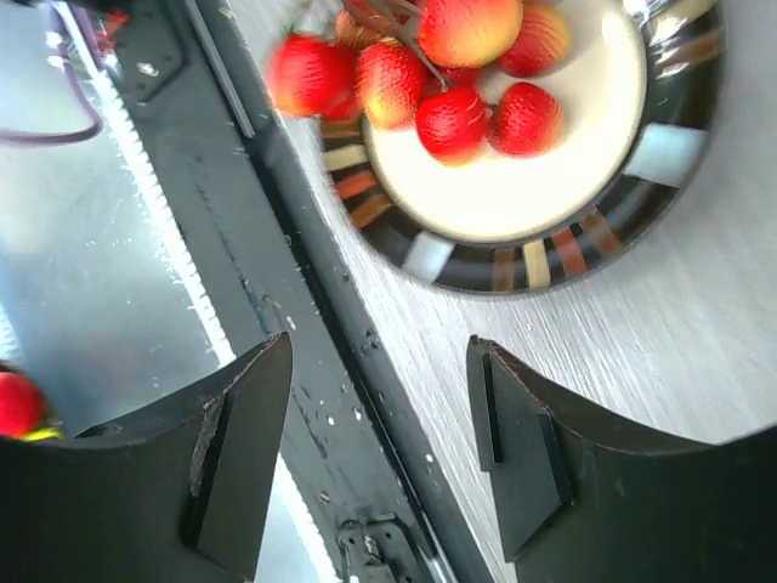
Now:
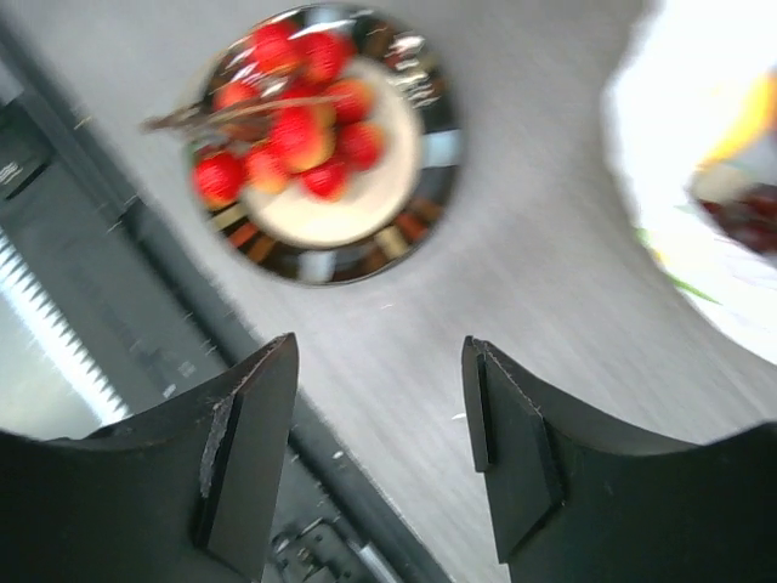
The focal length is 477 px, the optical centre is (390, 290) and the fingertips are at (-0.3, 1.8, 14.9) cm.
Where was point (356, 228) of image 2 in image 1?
[490, 228]
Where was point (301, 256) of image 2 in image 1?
[417, 237]
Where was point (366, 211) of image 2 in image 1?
[510, 210]
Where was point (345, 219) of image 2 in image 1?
[480, 211]
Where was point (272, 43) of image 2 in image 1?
out of view
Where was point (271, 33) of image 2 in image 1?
out of view
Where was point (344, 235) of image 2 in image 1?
[469, 229]
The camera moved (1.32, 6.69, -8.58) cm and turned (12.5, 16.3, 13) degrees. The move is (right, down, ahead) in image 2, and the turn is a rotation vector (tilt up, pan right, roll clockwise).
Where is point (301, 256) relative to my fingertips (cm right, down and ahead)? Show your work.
Match in image 1: (417, 237)
Lens distortion: small
Without the rotation = (417, 237) rotated by (-12.5, -16.3, -13) degrees = (279, 352)
Disparity in y = 352 - 256 = 96 px
Pixels from centre = 352 - 290 = 62 px
Depth = (focal length * move down - pixels from centre * move ahead) / disparity = (477 * 6.69 - 62 * (-8.58)) / 96 = (3191.13 - (-531.96)) / 96 = 3723.09 / 96 = 38.8 cm
Right of the camera = (x - centre x) * depth / focal length = (301 - 390) * 38.8 / 477 = -7.2 cm
Down from the camera = (y - centre y) * depth / focal length = (256 - 290) * 38.8 / 477 = -2.8 cm
Offset = (right, down, depth) - fingertips = (-7.2, -2.8, 38.8) - (-0.3, 1.8, 14.9) = (-6.9, -4.6, 23.9) cm
Between the fingers? no
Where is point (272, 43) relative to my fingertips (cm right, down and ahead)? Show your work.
Match in image 1: out of view, so can't triangulate
Depth ≈ 31.6 cm
Right of the camera ≈ -7.9 cm
Down from the camera ≈ -16.6 cm
Offset = (right, down, depth) - fingertips = (-7.9, -16.6, 31.6) - (-0.3, 1.8, 14.9) = (-7.6, -18.4, 16.7) cm
Between the fingers? no
